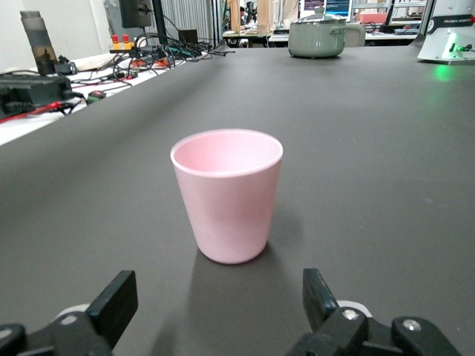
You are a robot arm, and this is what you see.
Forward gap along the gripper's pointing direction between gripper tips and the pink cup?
about 21 millimetres
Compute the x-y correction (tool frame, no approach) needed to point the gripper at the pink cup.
right: 10 millimetres / up: 43 millimetres
